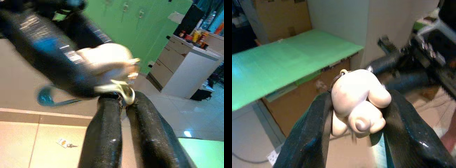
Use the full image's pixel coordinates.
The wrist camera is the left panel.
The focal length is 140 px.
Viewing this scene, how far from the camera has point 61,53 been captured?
0.07 metres

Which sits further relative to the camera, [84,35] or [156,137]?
[84,35]

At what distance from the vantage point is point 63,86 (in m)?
0.07

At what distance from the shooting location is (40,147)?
85.0 centimetres

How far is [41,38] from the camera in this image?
74mm

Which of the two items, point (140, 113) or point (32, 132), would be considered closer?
point (140, 113)

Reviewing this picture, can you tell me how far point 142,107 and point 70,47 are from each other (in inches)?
1.97

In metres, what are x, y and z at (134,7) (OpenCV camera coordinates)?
(0.108, -0.360, 0.681)

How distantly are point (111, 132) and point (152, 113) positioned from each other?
2.3 centimetres

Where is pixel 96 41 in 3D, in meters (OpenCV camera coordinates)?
(-0.013, -0.033, 0.114)

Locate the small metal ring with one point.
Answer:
[126, 93]

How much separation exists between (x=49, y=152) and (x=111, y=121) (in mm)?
957

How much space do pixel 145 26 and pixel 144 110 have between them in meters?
0.76

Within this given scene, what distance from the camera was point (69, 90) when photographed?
7.5cm

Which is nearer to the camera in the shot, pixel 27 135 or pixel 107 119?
pixel 107 119

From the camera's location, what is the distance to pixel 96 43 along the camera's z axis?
11.4 cm

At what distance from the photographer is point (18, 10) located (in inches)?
3.33

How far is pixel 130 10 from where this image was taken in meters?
0.69
